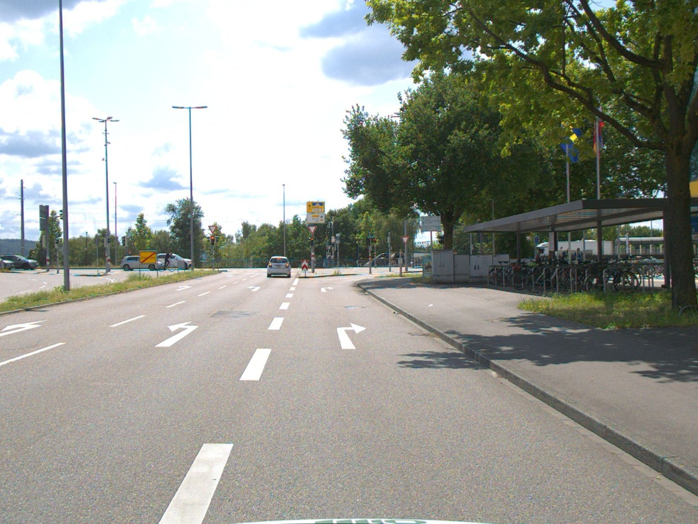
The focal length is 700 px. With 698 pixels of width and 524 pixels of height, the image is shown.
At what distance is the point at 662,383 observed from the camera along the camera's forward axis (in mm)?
7969

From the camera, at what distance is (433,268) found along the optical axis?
34.9 m

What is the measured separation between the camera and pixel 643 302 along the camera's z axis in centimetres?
1754

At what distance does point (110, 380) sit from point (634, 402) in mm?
5946

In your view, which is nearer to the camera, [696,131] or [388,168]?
[696,131]

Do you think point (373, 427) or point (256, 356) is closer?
point (373, 427)

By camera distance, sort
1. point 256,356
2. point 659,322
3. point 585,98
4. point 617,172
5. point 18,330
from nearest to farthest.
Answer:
point 256,356 < point 659,322 < point 18,330 < point 585,98 < point 617,172

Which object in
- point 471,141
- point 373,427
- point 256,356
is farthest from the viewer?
point 471,141

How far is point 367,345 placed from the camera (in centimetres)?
1254

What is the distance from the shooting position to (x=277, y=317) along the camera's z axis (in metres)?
18.2

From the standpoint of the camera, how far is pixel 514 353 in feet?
35.5

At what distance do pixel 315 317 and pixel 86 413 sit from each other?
38.3ft

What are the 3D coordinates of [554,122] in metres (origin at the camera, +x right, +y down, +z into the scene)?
(4.71, -3.04, 16.23)

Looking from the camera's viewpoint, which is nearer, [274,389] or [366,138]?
[274,389]

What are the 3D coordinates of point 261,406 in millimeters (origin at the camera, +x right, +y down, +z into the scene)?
(-899, 1418, 7259)

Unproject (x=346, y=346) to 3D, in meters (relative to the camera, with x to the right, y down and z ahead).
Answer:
(-0.05, 1.41, 12.30)

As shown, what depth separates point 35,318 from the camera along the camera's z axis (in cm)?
1726

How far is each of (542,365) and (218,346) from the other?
5.43 metres

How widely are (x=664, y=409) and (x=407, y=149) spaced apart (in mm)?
29907

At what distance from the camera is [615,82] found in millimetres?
14755

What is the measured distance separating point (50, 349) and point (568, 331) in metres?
9.05

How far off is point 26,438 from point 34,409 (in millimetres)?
1175

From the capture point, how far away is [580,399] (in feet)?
24.2
